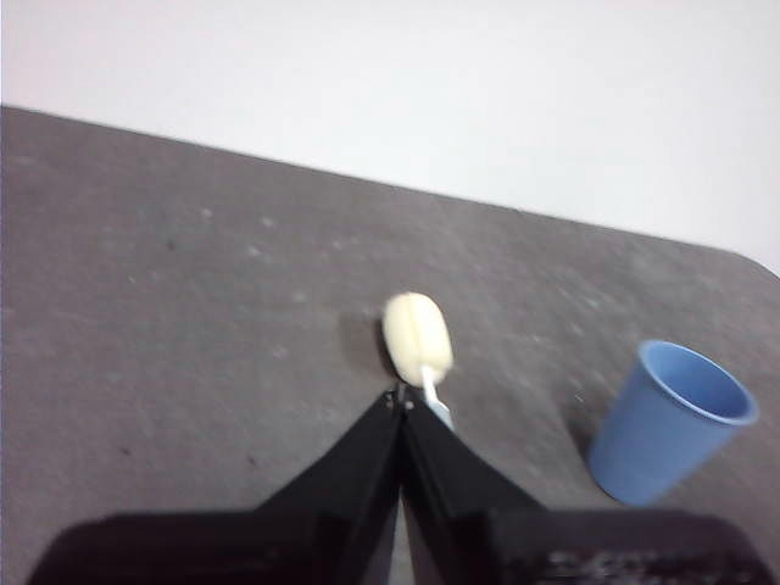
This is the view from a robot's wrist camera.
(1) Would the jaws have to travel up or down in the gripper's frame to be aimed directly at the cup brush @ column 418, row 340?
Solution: down
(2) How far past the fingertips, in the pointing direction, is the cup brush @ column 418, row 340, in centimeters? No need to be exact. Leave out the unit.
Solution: 28
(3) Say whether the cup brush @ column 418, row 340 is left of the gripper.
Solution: no
